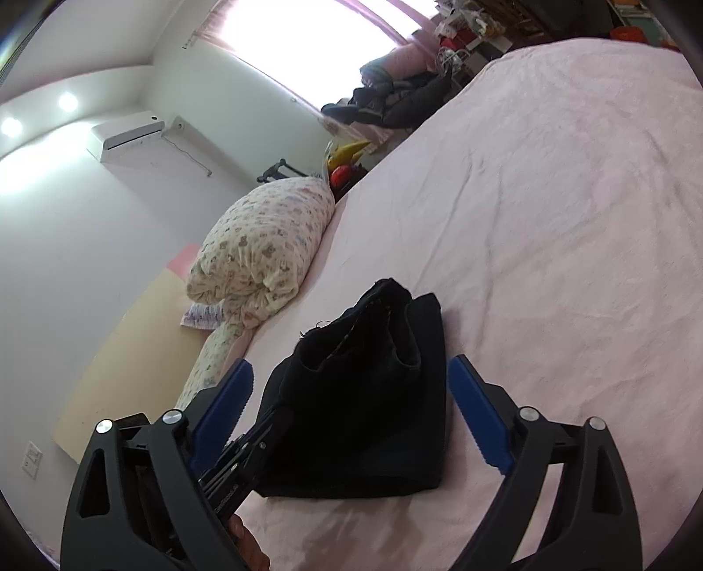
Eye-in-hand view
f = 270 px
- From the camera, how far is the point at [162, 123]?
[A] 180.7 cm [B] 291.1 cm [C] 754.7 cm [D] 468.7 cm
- A
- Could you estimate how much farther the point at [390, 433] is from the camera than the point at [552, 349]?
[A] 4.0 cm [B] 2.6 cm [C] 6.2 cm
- A
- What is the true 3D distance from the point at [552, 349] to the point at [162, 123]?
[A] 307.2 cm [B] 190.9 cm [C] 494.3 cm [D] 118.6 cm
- A
